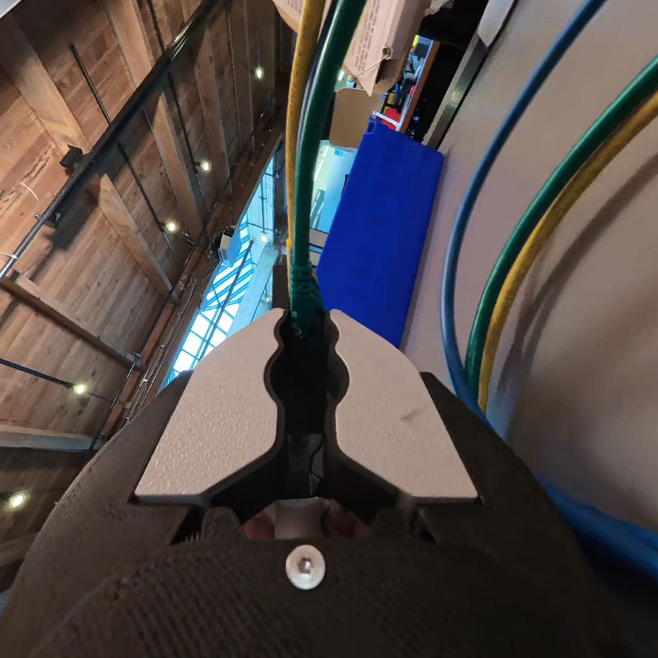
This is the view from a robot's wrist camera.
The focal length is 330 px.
line length the beige table located at <619, 324> to the spot at <486, 488> - 7 cm
measured depth of the beige table located at <619, 324> - 10 cm
Euclidean distance the blue bin located at <373, 246> to the spot at <154, 2> - 485 cm
